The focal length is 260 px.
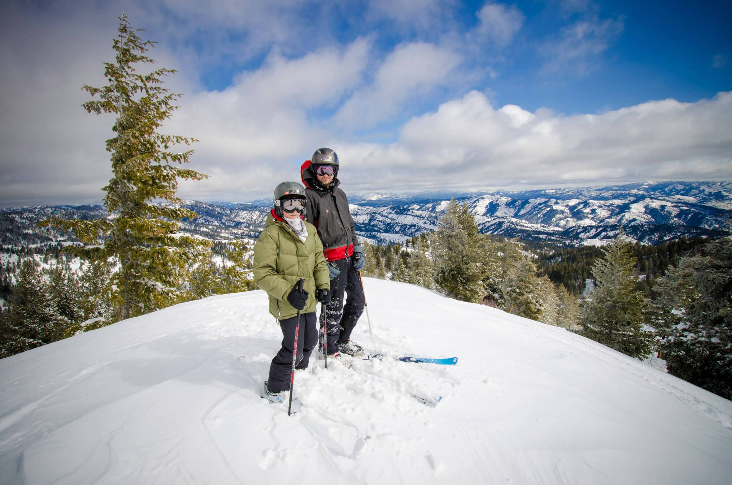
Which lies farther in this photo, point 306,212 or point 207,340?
point 207,340

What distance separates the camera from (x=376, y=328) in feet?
19.6

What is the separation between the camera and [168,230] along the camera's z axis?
9.72 m

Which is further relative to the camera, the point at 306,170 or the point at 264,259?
the point at 306,170

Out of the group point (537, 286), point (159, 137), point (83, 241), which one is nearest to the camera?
point (83, 241)

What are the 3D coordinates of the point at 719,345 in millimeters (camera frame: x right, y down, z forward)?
(16850, 4916, 12195)

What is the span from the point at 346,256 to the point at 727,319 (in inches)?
741

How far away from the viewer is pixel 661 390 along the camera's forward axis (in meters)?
4.67

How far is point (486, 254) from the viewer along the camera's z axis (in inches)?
837

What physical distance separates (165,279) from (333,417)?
36.2ft

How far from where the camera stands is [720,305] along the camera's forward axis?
12.1 m

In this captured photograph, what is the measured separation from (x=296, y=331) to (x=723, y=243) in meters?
20.2

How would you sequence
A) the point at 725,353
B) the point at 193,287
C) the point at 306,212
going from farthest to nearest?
1. the point at 193,287
2. the point at 725,353
3. the point at 306,212

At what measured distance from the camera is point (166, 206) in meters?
10.3

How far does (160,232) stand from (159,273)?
2.20 metres

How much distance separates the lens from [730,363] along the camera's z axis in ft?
38.6

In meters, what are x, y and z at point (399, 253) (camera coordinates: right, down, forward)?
(9.34, 2.93, 70.62)

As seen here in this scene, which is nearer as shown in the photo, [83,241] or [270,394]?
[270,394]

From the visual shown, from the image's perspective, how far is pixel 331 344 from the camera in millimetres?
4398

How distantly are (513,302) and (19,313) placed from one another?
154 ft

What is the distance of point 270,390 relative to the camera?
131 inches

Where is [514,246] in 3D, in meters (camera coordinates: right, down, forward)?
(15.58, 0.42, 26.81)

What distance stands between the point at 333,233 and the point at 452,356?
3.11 meters
